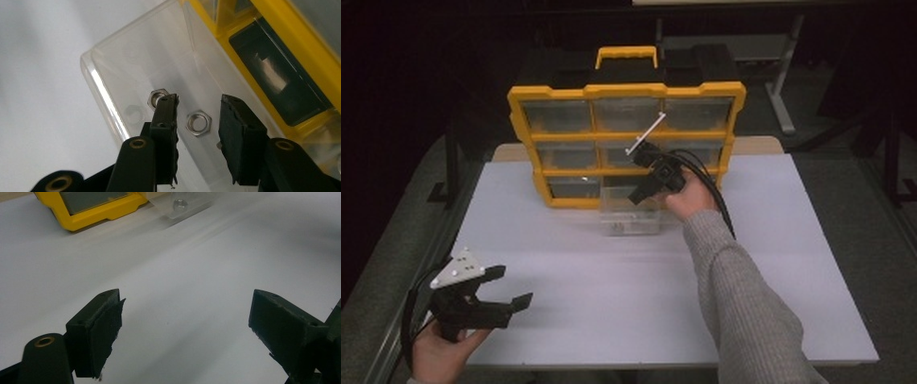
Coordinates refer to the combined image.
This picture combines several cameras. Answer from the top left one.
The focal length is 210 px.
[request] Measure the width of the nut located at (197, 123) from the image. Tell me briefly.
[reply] Around 2.3 cm across.
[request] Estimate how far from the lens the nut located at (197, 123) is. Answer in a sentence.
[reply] Its depth is about 20.6 cm.
